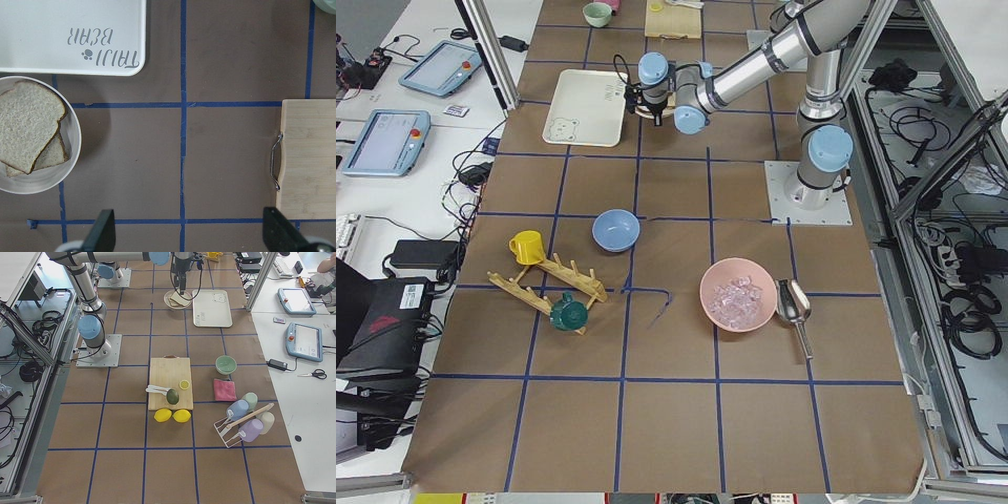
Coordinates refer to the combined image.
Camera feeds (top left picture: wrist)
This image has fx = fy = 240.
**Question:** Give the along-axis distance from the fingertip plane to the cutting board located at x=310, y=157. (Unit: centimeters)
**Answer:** Roughly 30.5cm ahead of the tips.

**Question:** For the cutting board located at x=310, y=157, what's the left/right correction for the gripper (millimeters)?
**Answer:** Something like 258mm to the right.

